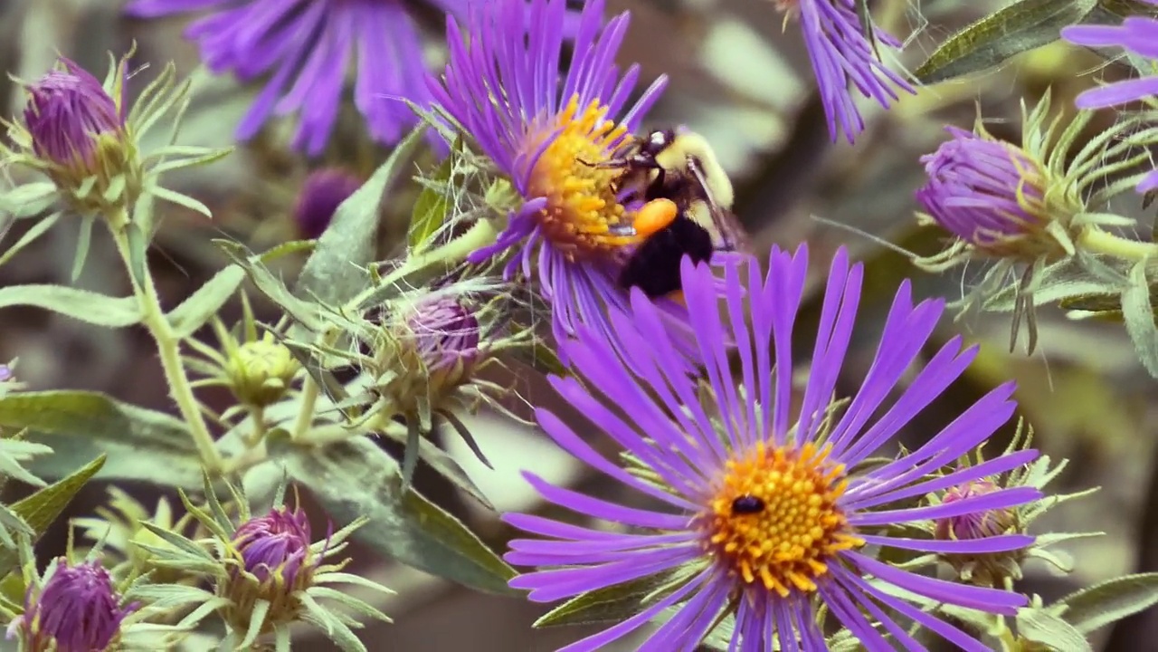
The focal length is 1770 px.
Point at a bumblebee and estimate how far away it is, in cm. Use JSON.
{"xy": [673, 206], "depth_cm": 14.3}
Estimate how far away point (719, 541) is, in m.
0.134
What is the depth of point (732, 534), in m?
0.134
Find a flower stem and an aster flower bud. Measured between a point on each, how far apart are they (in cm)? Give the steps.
Flower stem: at (169, 358), depth ≈ 14.4 cm
Aster flower bud: at (82, 139), depth ≈ 13.1 cm
Offset in the image plane ≈ 1.7 cm
Depth offset = 14.4 − 13.1 = 1.3 cm
Total distance = √(offset in the image plane² + depth offset²) = √(1.7² + 1.3²) = 2.1 cm
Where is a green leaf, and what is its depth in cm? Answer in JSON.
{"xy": [397, 514], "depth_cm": 14.0}
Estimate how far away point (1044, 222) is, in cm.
13.1
